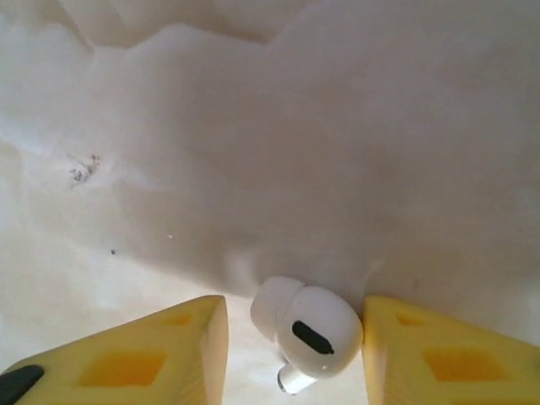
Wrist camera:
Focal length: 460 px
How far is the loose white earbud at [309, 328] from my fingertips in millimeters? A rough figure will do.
About 6 mm.
